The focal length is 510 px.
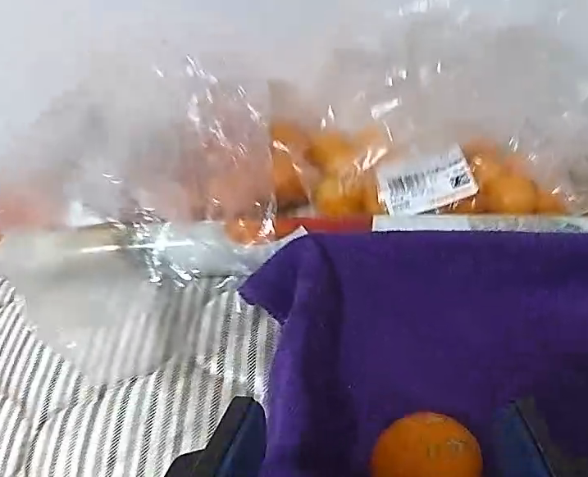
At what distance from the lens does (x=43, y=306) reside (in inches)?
11.43

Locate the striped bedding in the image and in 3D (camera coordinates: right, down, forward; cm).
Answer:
(47,455), at (-12.6, 10.1, 21.1)

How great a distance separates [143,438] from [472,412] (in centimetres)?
15.2

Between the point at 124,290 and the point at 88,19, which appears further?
the point at 88,19

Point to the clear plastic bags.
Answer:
(391,137)

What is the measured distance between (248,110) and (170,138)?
0.163 feet

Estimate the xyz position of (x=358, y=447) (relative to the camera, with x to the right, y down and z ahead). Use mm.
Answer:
(25, 87, 196)

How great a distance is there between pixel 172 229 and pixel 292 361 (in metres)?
0.12

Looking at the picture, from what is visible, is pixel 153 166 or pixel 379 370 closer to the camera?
pixel 379 370

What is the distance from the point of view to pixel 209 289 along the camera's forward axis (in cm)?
28.6

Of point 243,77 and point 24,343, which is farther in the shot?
point 243,77

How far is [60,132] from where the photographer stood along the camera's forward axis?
11.23 inches

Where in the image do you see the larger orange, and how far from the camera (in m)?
[426, 463], 0.160 m

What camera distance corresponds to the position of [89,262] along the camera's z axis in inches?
11.27

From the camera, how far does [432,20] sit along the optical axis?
31.3 cm

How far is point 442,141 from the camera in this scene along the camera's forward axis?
12.23 inches

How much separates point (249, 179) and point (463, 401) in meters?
0.16

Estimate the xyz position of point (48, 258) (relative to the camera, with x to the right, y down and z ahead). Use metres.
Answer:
(-0.156, 0.010, 0.293)

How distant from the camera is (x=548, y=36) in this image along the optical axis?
0.969 feet

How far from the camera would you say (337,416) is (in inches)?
7.81

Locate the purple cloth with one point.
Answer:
[555, 332]
